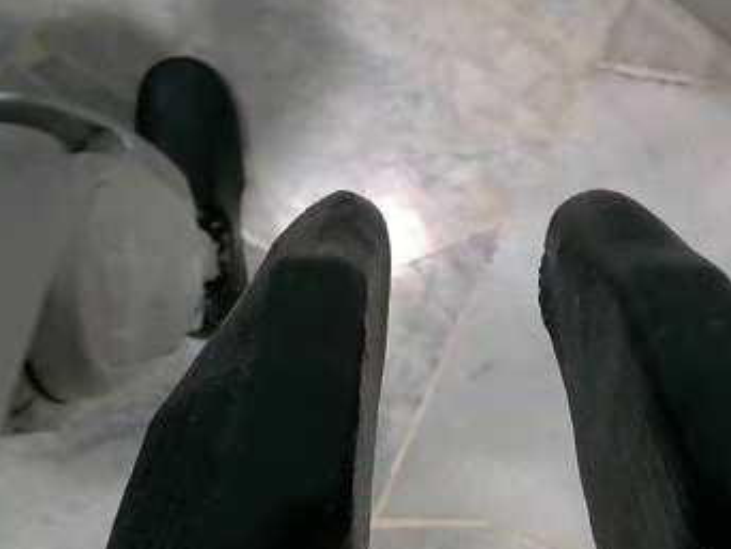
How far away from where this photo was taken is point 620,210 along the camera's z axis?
91 mm

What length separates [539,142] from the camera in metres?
0.637

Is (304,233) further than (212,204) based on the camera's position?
No

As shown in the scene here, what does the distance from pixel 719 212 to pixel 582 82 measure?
0.147 meters

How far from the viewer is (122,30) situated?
0.607 m

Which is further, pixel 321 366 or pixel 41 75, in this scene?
pixel 41 75

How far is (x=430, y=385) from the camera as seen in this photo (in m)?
0.666

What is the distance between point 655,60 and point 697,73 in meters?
0.035

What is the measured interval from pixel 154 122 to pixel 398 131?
173 millimetres

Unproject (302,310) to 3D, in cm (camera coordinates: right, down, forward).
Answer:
(-0.5, 0.3, 7.1)

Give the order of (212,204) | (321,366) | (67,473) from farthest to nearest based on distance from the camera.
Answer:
(67,473), (212,204), (321,366)

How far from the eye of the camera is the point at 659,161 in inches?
25.32

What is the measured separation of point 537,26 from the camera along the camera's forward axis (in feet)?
2.034

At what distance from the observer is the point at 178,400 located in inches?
2.65

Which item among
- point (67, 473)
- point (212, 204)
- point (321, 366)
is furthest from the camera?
point (67, 473)

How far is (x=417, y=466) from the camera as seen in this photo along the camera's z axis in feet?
2.224

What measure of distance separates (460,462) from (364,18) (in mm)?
342

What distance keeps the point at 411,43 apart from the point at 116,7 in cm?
21.2

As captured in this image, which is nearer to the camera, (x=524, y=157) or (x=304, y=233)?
(x=304, y=233)

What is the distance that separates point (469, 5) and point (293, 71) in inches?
5.38

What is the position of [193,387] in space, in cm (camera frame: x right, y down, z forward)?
(-1.3, 0.8, 6.8)

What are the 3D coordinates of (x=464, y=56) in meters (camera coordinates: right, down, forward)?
(0.073, -0.160, 0.622)

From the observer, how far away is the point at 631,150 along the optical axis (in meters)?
0.641
